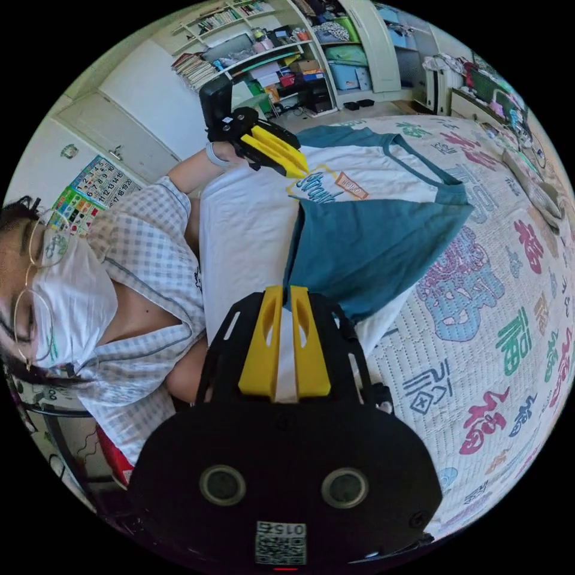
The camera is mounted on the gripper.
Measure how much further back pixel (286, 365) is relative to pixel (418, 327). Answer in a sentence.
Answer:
The depth of pixel (286, 365) minus the depth of pixel (418, 327) comes out to 6.3 centimeters.
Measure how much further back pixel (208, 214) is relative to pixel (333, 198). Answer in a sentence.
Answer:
The depth of pixel (208, 214) minus the depth of pixel (333, 198) comes out to 11.5 centimeters.
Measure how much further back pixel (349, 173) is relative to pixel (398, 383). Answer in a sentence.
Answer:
The depth of pixel (349, 173) minus the depth of pixel (398, 383) comes out to 11.7 centimeters.
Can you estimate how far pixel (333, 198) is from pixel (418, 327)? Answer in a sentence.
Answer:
As the crow flies, pixel (418, 327) to pixel (333, 198) is 27.0 centimeters.
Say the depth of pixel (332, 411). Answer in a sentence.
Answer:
Seen from the camera, pixel (332, 411) lies at a depth of 4.6 centimeters.
